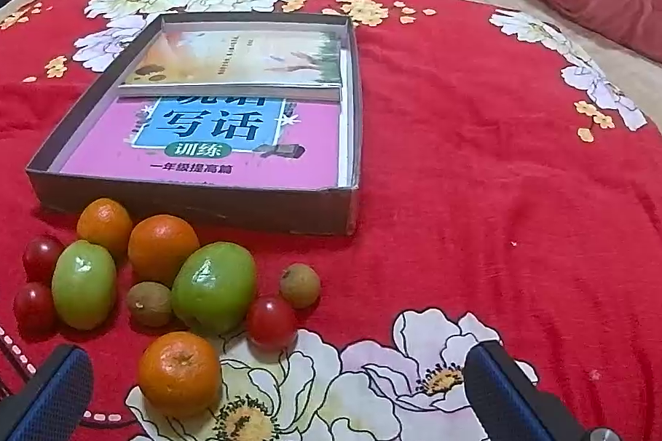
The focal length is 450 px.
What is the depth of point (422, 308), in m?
0.23
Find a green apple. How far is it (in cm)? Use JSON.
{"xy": [215, 287], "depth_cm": 22.2}
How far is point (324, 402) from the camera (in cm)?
20.1
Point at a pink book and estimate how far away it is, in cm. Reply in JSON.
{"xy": [178, 139], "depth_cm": 34.2}
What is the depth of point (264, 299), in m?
0.23
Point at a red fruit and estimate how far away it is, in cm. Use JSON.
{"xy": [272, 323], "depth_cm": 21.9}
